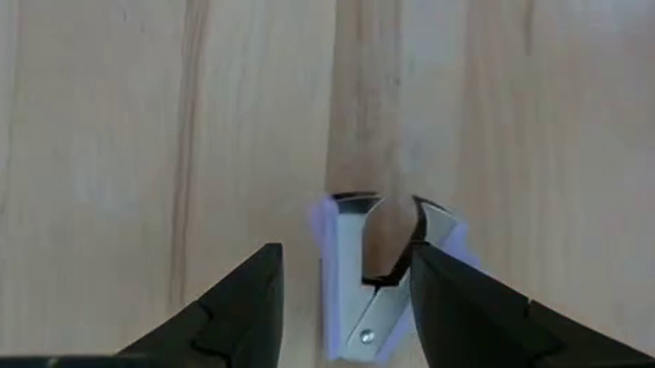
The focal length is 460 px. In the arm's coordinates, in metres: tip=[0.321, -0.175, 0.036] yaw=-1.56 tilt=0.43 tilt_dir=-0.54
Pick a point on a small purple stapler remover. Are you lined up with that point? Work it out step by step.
Small purple stapler remover: pixel (368, 313)
Where the gripper would land: (306, 239)
Gap right in the picture ~ 0.016 m
Gap up in the picture ~ -0.021 m
Picture right, in the arm's axes = (cos(yaw), sin(yaw)) = (cos(-1.56), sin(-1.56)) = (0.011, -1.000)
Picture up, in the arm's axes = (-sin(yaw), cos(yaw)) = (1.000, 0.011)
Move = gap right * picture right + gap up * picture up = 0.016 * (0.011, -1.000) + (-0.021) * (1.000, 0.011) = (-0.021, -0.016) m
New position = tip + move = (0.321, -0.175) + (-0.021, -0.016) = (0.300, -0.191) m
Distance to move = sqrt((-0.021)**2 + (-0.016)**2) = 0.026 m
Lined up (within 0.02 m)? 0.026 >= 0.02, so no
